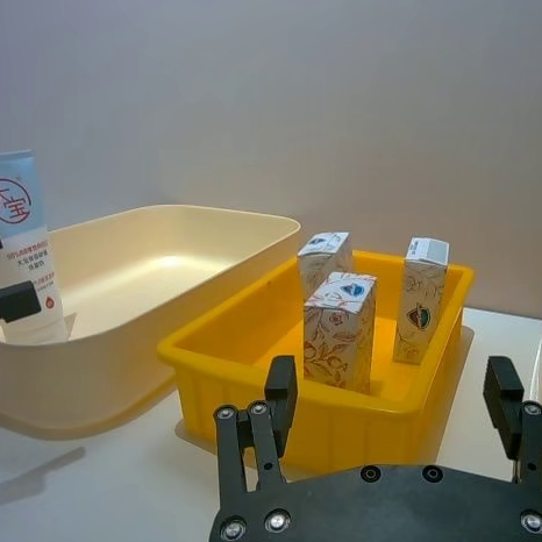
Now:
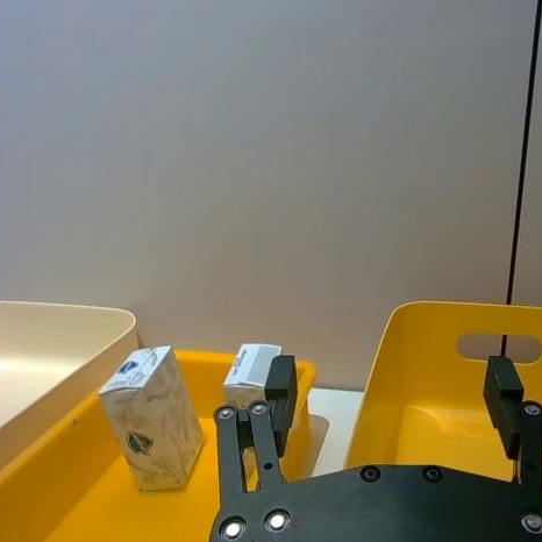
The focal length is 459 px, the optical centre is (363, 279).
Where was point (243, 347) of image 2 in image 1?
[414, 239]
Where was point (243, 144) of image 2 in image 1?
[423, 61]
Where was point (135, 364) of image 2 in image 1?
[323, 240]
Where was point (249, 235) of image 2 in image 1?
[415, 150]
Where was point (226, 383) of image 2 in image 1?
[407, 258]
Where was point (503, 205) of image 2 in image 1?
out of view
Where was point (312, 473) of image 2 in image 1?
[463, 365]
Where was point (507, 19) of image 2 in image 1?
out of view
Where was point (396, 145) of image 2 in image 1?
out of view
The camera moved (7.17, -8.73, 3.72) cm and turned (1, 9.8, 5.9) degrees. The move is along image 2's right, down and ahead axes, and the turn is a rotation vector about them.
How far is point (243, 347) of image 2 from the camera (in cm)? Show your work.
In image 1: (414, 239)
Lens distortion: small
Without the rotation = (414, 239) rotated by (-1, -9.8, -5.9) degrees = (331, 246)
Shift in y = 246 - 347 = -101 px
Pixels from centre = 246 - 279 = -33 px
Depth = (focal length * move down - pixels from centre * move ahead) / shift = (459 * (-8.73) - (-33) * 3.72) / (-101) = (-4007.07 - (-122.76)) / (-101) = -3884.31 / (-101) = 38.5 cm
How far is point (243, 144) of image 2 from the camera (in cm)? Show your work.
In image 1: (423, 61)
Lens distortion: small
Without the rotation = (423, 61) rotated by (-1, -9.8, -5.9) degrees = (322, 71)
Shift in x = 322 - 243 = 79 px
Pixels from centre = 322 - 363 = -41 px
Depth = (focal length * move right - pixels from centre * move ahead) / shift = (459 * 7.17 - (-41) * 3.72) / 79 = (3291.03 - (-152.52)) / 79 = 3443.55 / 79 = 43.6 cm
